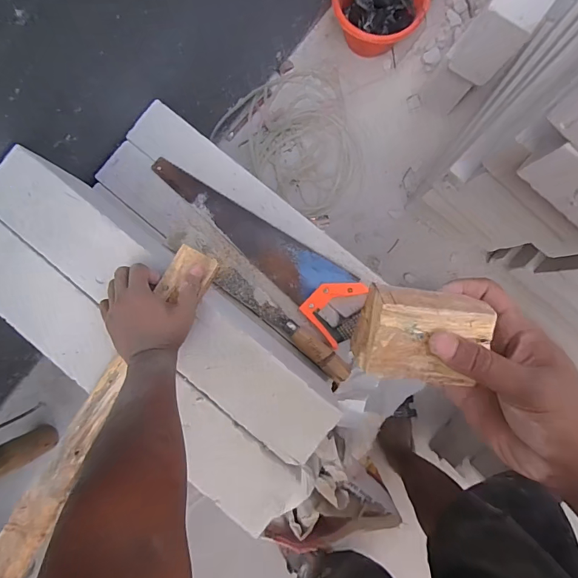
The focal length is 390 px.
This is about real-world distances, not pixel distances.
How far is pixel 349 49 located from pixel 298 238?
0.737m

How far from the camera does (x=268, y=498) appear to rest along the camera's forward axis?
533 millimetres

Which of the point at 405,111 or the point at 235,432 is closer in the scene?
the point at 235,432

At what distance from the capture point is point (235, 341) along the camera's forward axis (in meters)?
0.527

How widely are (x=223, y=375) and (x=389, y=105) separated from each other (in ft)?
3.153

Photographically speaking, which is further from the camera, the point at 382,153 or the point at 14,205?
the point at 382,153

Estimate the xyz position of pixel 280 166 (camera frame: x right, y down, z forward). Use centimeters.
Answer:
(-2.5, -35.4, 110.9)

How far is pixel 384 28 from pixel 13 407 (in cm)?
151.8

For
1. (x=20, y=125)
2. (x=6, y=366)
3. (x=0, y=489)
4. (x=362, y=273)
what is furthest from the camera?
(x=0, y=489)

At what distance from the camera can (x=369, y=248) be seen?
114.6 cm

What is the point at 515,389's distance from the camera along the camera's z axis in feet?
0.792

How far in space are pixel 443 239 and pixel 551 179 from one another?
0.648 metres

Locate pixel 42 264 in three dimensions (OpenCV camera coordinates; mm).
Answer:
(-340, -35, 519)

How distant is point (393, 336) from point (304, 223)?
495 mm

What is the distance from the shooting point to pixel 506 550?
0.536 m

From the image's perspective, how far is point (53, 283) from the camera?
521mm

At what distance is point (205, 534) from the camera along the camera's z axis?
3.661ft

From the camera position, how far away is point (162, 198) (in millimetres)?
720

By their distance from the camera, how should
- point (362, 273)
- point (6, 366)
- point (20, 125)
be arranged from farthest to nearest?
point (6, 366) > point (362, 273) > point (20, 125)

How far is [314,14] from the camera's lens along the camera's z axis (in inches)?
42.12

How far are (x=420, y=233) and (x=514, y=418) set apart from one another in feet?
3.116

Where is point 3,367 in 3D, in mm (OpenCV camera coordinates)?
(-799, 218, 1062)

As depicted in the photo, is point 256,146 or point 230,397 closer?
point 230,397
